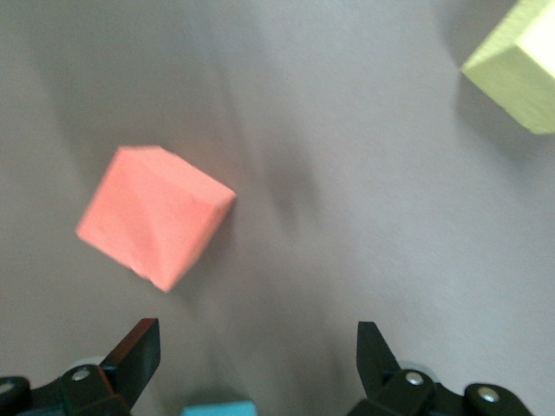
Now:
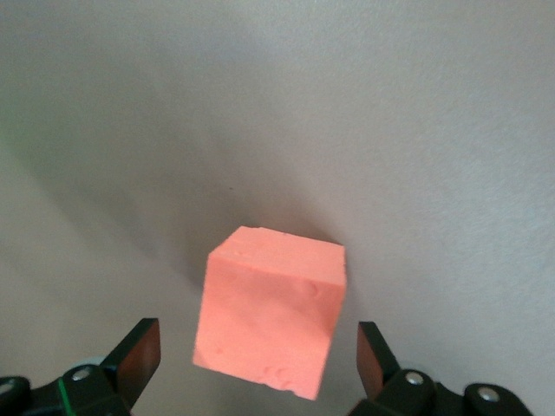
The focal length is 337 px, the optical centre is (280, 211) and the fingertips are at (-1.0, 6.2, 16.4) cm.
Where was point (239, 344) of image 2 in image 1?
[120, 229]
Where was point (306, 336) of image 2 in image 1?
[176, 238]
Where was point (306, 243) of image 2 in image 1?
[205, 178]
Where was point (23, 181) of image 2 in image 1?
out of view
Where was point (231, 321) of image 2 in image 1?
[119, 208]
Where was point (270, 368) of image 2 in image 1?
[139, 256]
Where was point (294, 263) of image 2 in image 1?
[186, 182]
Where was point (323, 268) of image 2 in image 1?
[207, 193]
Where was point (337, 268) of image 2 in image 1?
[218, 197]
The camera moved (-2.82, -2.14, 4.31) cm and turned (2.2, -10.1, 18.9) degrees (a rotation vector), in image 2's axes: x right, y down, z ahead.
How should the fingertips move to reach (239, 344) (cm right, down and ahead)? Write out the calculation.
In image 1: (120, 229)
Lens distortion: small
Corrected for the turn = (120, 229) rotated by (-2.2, 10.1, -18.9) degrees = (202, 279)
Disparity in y = 279 - 344 = -65 px
Pixels from centre = 279 - 211 = 68 px
Depth = (focal length · move down - pixels from centre · move ahead) / disparity = (337 · (-2.14) - 68 · 4.31) / (-65) = (-721.18 - 293.08) / (-65) = -1014.26 / (-65) = 15.6 cm
Right of the camera = (x - centre x) · depth / focal length = (239 - 280) · 15.6 / 337 = -1.9 cm
Down from the camera = (y - centre y) · depth / focal length = (344 - 211) · 15.6 / 337 = 6.2 cm
Offset = (right, down, depth) - fingertips = (-1.9, 6.2, 15.6) - (-1.0, 6.2, 16.4) = (-0.9, 0.0, -0.8) cm
Between the fingers? yes
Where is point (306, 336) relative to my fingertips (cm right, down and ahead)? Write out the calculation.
In image 1: (176, 238)
Lens distortion: small
Corrected for the turn = (176, 238) rotated by (-2.2, 10.1, -18.9) degrees = (253, 272)
Disparity in y = 272 - 336 = -64 px
Pixels from centre = 272 - 211 = 61 px
Depth = (focal length · move down - pixels from centre · move ahead) / disparity = (337 · (-2.14) - 61 · 4.31) / (-64) = (-721.18 - 262.91) / (-64) = -984.09 / (-64) = 15.4 cm
Right of the camera = (x - centre x) · depth / focal length = (306 - 280) · 15.4 / 337 = 1.2 cm
Down from the camera = (y - centre y) · depth / focal length = (336 - 211) · 15.4 / 337 = 5.7 cm
Offset = (right, down, depth) - fingertips = (1.2, 5.7, 15.4) - (-1.0, 6.2, 16.4) = (2.2, -0.5, -1.0) cm
Between the fingers? maybe
